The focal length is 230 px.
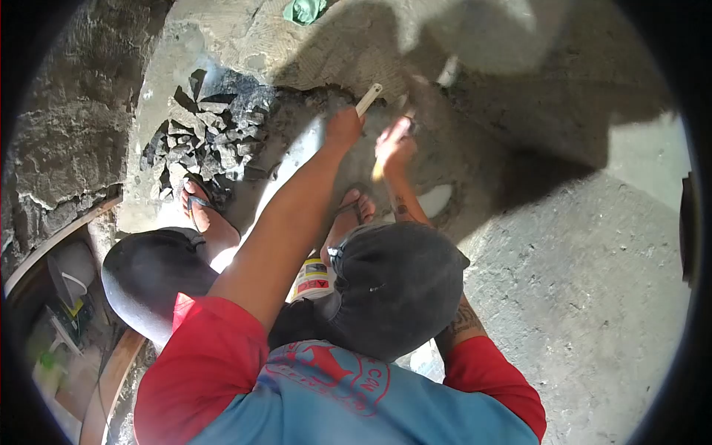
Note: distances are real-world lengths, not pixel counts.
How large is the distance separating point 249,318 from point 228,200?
523 millimetres

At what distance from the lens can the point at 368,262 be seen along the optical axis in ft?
0.699

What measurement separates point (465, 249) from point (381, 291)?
2.459 feet

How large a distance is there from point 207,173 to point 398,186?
518 millimetres

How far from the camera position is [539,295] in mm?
491

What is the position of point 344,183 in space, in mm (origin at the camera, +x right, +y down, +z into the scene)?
(-10, -135, 655)

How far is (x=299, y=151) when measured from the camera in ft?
1.973

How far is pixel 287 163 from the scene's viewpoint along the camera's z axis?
0.608 metres

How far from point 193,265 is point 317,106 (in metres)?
0.505

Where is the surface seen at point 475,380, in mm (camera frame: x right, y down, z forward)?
(160, 189, 208)

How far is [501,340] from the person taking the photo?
1.865 feet

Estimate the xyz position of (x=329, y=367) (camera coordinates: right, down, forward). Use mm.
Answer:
(-23, 168, 242)

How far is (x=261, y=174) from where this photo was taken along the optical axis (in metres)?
0.607

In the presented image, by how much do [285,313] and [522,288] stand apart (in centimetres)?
69.7

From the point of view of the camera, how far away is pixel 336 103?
1.876 ft

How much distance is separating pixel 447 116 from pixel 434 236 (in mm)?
568

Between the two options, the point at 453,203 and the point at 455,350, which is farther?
the point at 453,203

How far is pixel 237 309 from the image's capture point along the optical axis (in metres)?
0.165

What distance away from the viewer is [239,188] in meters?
0.601
